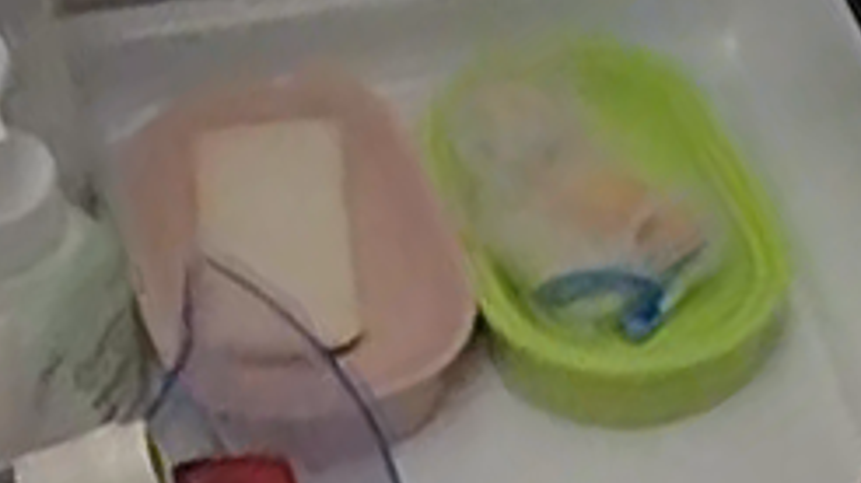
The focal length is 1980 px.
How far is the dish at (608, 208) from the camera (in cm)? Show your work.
Endpoints: (560, 36), (683, 420)
Actual size ~ 14.1 cm
Size in the image = sqrt((683 - 560)**2 + (420 - 36)**2) = 403 px
Depth = focal length * actual size / size in the image = 1980 * 14.1 / 403 = 69.3 cm
